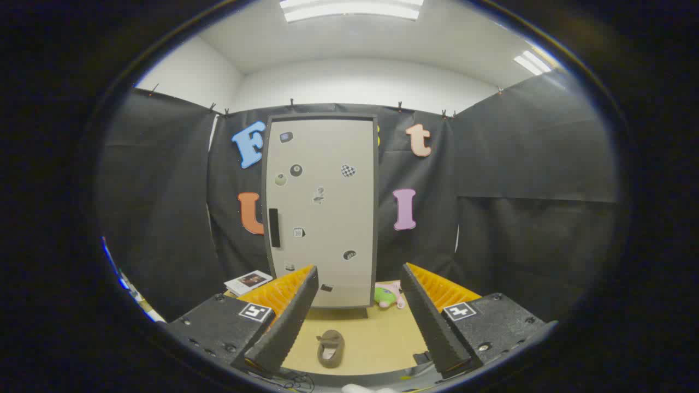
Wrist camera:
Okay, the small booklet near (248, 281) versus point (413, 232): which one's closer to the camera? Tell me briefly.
The closer one is the small booklet near (248, 281).
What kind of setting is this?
An indoor area enclosed by black curtains
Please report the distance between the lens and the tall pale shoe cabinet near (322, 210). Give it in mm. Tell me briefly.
Approximately 568 mm.
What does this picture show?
A wide-angle view past two gripper jaws shows a tall pale cabinet with stickers on its front, a brown shoe in front of it, and large colourful letters on dark curtains behind.
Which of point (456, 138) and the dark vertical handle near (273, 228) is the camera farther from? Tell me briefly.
Point (456, 138), I'd say.
